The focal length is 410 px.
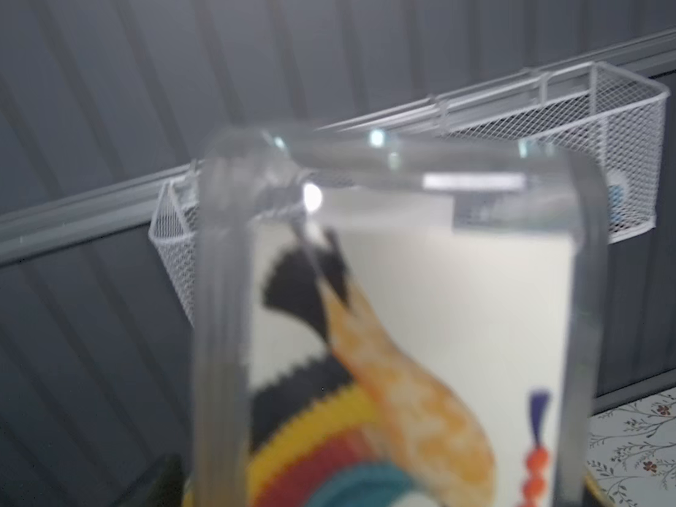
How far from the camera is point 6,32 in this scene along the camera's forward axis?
1.035 feet

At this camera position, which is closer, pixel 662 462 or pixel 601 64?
pixel 601 64

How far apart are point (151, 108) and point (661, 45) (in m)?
0.48

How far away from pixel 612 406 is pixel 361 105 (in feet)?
1.80

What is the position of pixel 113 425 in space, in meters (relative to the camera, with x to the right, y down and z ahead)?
(-0.261, 0.186, 0.497)

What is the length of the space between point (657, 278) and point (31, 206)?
0.73 meters

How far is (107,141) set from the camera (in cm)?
36.0

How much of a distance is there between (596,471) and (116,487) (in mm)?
612

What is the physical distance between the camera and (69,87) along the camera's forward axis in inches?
13.30

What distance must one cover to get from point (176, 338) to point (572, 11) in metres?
0.50

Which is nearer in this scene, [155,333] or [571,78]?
[571,78]

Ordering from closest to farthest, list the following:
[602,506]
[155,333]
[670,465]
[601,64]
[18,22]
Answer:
[602,506], [18,22], [601,64], [155,333], [670,465]

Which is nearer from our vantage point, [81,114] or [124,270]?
[81,114]

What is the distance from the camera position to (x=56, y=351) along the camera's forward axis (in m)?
0.44

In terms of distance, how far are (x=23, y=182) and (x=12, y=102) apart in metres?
0.06

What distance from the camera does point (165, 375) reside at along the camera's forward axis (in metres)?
0.48

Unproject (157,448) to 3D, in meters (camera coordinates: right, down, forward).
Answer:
(-0.221, 0.224, 0.525)

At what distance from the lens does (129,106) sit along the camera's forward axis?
351 mm

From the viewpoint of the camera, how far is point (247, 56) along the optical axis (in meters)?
0.35

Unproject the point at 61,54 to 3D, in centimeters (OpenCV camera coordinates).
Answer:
(-21.6, -14.6, 32.7)

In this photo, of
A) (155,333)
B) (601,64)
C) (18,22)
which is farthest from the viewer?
(155,333)

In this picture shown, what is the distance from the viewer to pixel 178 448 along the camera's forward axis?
1.741 feet

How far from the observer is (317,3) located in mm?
337
